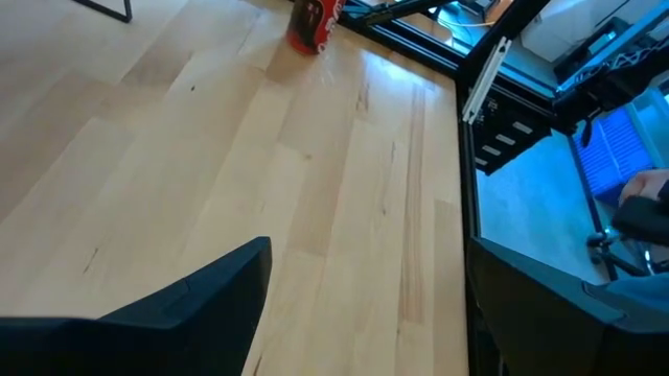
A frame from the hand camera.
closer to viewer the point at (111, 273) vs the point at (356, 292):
the point at (111, 273)
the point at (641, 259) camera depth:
193 centimetres
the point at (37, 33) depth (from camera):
37 centimetres
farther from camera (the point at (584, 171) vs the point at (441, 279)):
the point at (584, 171)
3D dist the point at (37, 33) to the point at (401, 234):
48 centimetres
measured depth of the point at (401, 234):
43 centimetres
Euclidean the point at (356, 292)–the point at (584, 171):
264 centimetres
